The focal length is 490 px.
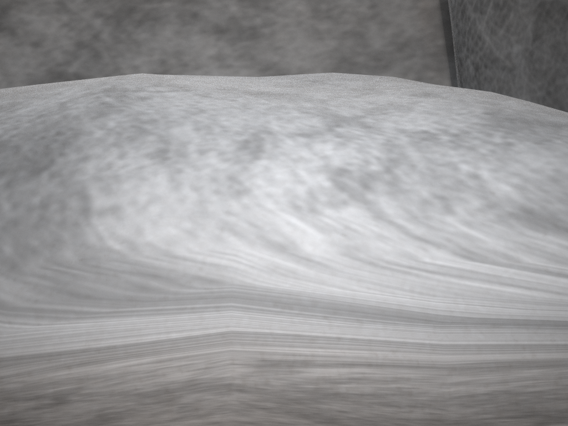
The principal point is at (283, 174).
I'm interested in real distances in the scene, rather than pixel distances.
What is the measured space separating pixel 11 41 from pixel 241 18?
0.69ft

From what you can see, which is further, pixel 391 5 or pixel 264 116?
pixel 391 5

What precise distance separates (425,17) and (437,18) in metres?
0.01

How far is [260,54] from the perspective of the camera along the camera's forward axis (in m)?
0.44

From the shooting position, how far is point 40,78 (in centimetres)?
45

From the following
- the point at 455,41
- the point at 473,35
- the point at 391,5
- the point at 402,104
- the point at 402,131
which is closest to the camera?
the point at 402,131

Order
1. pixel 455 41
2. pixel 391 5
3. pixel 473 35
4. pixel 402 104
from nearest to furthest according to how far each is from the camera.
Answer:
1. pixel 402 104
2. pixel 473 35
3. pixel 455 41
4. pixel 391 5

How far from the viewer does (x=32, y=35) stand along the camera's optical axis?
447mm

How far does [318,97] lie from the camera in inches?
9.4

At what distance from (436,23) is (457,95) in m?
0.23

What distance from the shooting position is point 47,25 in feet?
1.46

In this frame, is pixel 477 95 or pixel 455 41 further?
pixel 455 41

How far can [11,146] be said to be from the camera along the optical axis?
0.60ft

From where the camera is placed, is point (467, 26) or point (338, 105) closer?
point (338, 105)

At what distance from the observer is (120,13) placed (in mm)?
443

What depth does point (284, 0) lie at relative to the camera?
437mm

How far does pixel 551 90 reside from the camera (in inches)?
13.0

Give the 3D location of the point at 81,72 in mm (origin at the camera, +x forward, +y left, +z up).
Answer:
(445, 184, 93)

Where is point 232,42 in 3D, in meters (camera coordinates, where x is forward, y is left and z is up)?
(0.44, 0.05, 0.12)

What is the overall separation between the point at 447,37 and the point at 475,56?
59mm

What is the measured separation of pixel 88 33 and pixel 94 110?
0.29 m

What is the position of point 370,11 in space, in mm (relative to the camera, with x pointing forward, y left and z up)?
(434, -76, 144)
